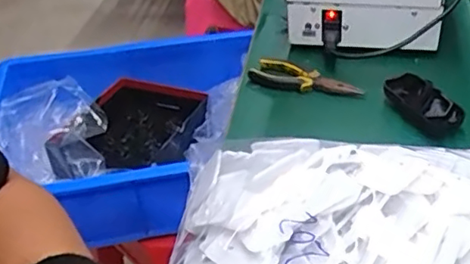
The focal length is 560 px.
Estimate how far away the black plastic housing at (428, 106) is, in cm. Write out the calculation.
Opposite edges: (386, 79), (453, 134)
Physical size parallel to the image plane ≈ 10.7 cm
Size in the image = √((453 - 386)² + (134 - 79)²) = 87 px
Distance = focal length × physical size / size in the image = 560 × 10.7 / 87 = 68.9 cm
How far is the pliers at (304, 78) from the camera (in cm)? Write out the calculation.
Opposite edges: (248, 77), (362, 90)
Physical size parallel to the image plane ≈ 15.2 cm
Size in the image = √((362 - 248)² + (90 - 77)²) = 115 px
Distance = focal length × physical size / size in the image = 560 × 15.2 / 115 = 74.0 cm
